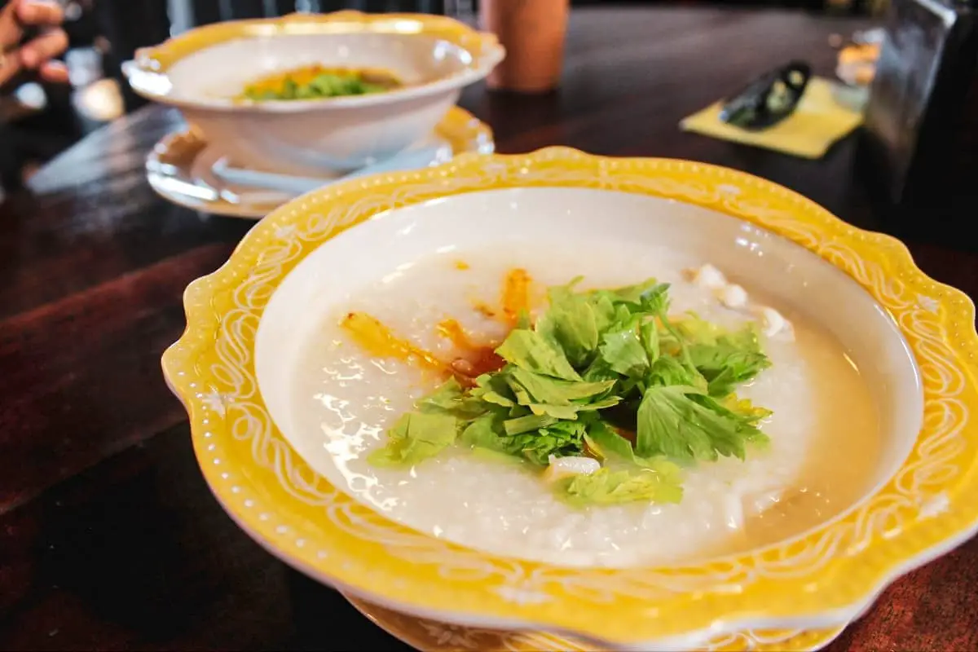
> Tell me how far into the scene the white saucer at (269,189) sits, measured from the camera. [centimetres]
Roughly 53 cm.
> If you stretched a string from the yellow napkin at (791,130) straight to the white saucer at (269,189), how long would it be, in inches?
Close to 13 in.
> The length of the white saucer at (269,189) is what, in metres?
It's 0.18 m long.
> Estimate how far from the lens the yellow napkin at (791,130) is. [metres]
It's roughly 0.65 m from the lens.
